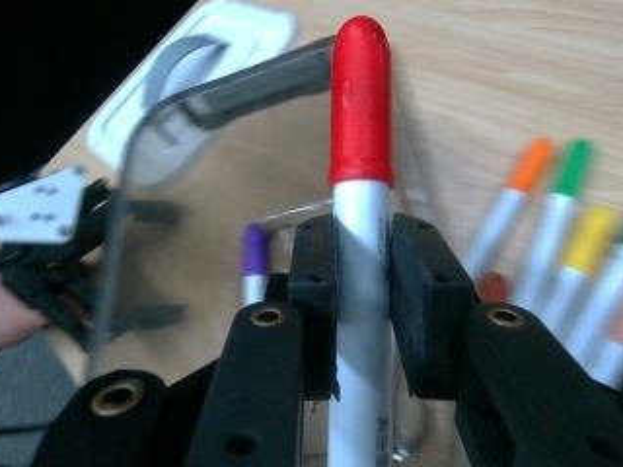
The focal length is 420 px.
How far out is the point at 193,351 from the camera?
326 mm

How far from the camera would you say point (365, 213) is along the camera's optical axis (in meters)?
0.097

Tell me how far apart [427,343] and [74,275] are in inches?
11.91

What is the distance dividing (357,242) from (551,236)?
0.211m

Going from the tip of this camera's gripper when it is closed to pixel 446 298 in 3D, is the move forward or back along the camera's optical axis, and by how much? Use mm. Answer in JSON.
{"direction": "back", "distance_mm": 42}

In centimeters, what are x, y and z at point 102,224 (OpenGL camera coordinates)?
(-16.7, 0.7, -34.0)

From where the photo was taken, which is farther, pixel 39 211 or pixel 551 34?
pixel 551 34

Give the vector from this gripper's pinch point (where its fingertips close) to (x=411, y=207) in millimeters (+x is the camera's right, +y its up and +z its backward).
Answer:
(63, 26, -200)

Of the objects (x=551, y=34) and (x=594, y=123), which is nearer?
(x=594, y=123)

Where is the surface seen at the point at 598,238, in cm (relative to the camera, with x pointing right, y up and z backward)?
(17.0, -0.3, -24.5)

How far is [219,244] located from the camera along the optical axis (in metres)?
0.363

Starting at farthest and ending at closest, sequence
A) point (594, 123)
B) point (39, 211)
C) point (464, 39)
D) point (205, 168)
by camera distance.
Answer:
point (205, 168) → point (464, 39) → point (594, 123) → point (39, 211)

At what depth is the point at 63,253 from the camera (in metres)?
0.304

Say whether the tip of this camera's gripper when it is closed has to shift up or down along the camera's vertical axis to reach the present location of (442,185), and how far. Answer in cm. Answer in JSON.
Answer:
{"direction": "up", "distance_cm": 4.2}

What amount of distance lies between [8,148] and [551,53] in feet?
2.991

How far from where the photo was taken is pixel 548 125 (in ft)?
0.989

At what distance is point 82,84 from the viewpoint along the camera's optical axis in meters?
0.774

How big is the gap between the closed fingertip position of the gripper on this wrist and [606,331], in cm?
19.2

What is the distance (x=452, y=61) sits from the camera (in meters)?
0.358

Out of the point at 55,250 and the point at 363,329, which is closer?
the point at 363,329

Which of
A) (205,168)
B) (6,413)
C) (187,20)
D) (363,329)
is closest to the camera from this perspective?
(363,329)

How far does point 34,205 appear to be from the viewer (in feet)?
0.874

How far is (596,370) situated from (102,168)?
0.476 metres

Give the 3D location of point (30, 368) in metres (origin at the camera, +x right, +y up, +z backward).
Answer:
(-0.809, -0.390, -1.228)

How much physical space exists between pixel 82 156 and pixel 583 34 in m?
0.509

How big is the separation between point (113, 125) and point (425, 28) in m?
0.351

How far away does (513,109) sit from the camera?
317 millimetres
